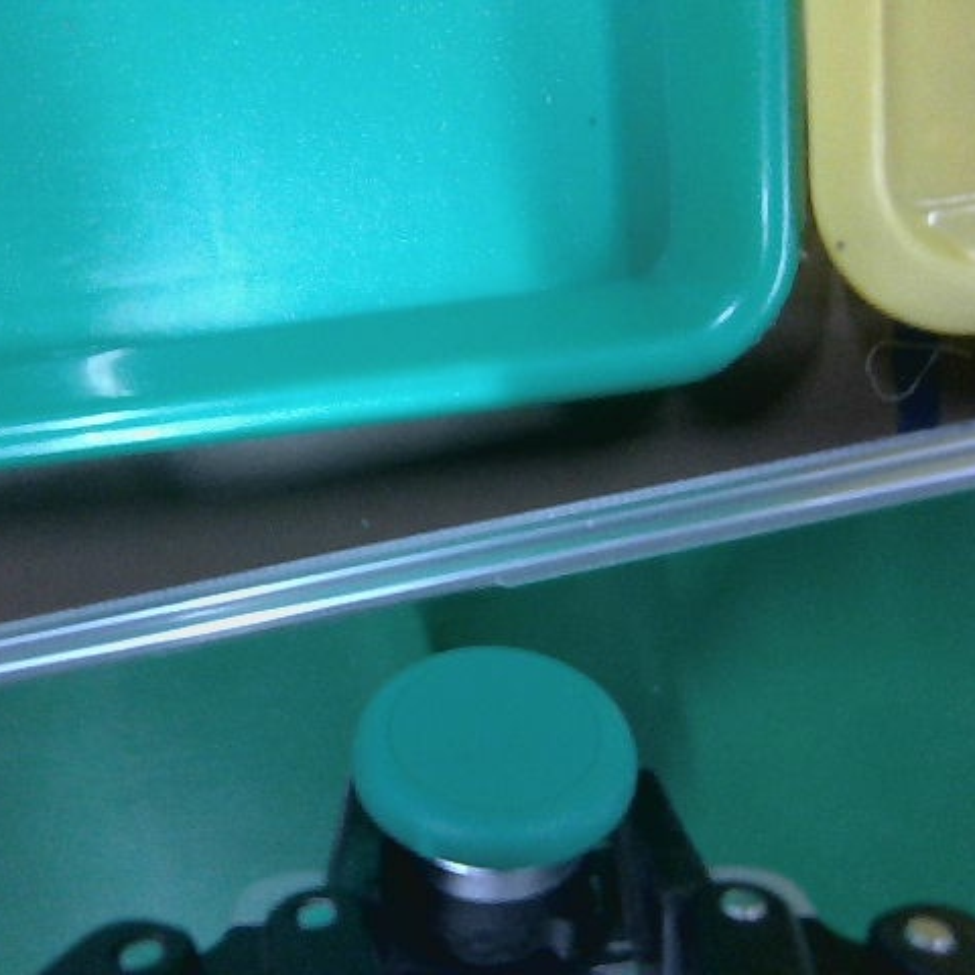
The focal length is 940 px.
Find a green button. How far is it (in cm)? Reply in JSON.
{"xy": [496, 760], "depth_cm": 13.6}
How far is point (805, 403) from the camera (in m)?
0.231
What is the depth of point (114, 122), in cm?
21.0
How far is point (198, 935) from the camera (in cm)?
19.9
